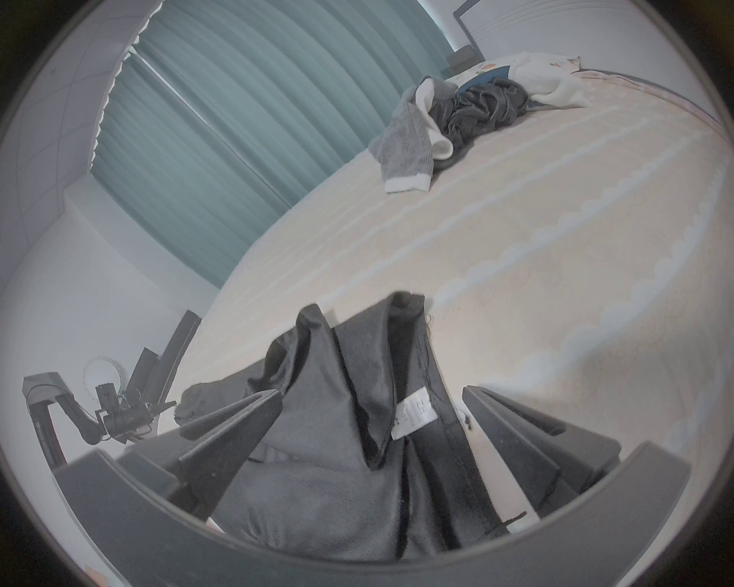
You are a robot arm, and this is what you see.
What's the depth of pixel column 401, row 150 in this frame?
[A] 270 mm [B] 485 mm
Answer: [A] 270 mm
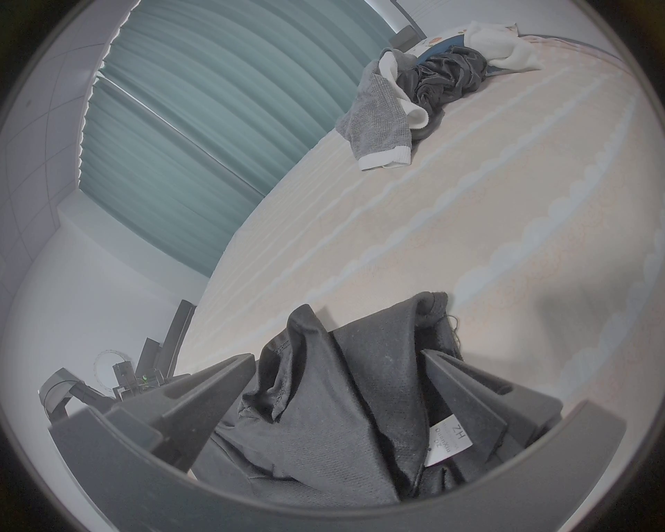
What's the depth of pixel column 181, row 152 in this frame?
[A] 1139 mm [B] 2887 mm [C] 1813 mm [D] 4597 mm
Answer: [A] 1139 mm
